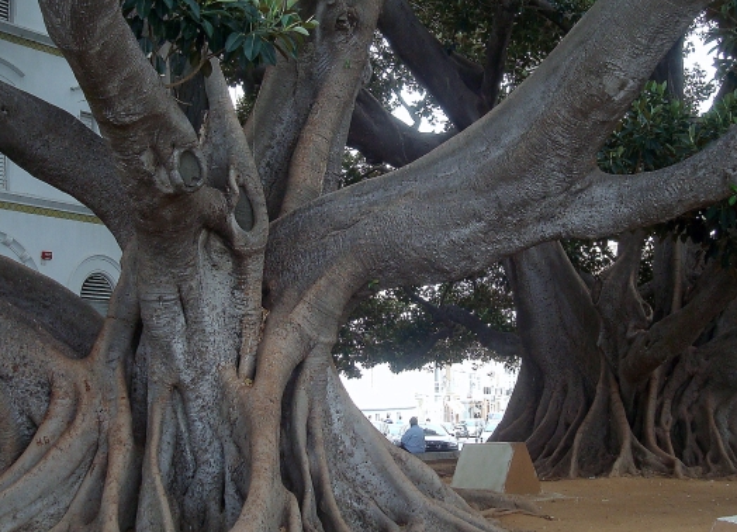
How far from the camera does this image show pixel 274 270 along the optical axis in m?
7.64

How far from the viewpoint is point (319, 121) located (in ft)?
27.7

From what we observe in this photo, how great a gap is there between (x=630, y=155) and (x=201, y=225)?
426cm

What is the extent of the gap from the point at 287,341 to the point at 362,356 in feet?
45.5

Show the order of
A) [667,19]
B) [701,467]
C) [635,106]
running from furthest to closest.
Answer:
[701,467] → [635,106] → [667,19]

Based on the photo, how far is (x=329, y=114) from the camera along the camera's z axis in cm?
850

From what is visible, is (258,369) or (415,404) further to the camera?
(415,404)

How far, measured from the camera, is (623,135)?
9425 millimetres

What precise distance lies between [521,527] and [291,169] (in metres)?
3.15

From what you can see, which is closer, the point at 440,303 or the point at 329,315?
the point at 329,315

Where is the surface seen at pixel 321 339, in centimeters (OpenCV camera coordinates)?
(-31, 49, 739)

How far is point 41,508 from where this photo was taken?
6.77 m

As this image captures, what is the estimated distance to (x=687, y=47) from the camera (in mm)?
14955

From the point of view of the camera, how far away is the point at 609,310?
1319 centimetres

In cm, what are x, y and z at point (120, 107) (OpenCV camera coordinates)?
(-123, -78, 547)

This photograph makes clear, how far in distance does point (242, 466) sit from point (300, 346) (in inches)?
34.1

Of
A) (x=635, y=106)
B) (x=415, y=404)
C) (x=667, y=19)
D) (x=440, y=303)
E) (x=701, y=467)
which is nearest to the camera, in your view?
(x=667, y=19)

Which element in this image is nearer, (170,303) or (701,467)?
(170,303)

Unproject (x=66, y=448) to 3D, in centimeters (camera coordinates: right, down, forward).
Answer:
(-187, 113, 695)

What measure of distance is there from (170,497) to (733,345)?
26.5 feet

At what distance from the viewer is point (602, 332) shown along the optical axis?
13085 mm

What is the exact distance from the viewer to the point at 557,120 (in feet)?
21.9

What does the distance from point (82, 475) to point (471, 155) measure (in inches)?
126
